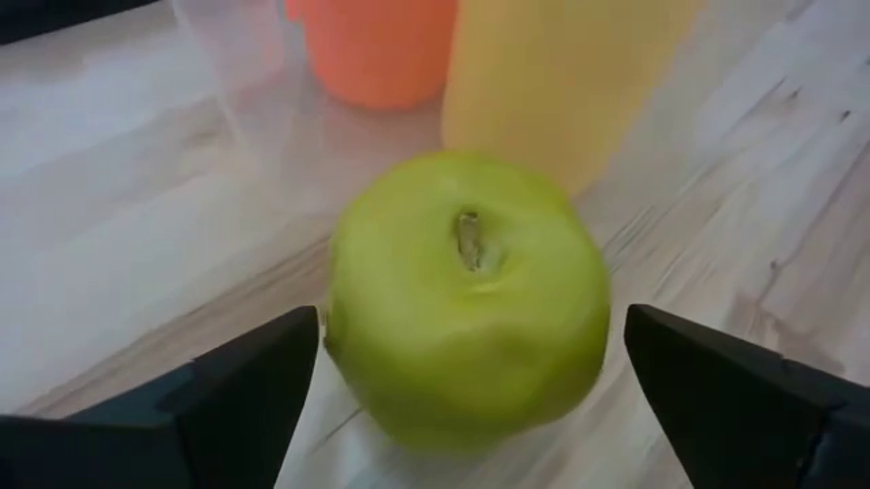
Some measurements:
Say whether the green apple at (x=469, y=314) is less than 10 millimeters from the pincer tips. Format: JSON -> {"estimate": false}
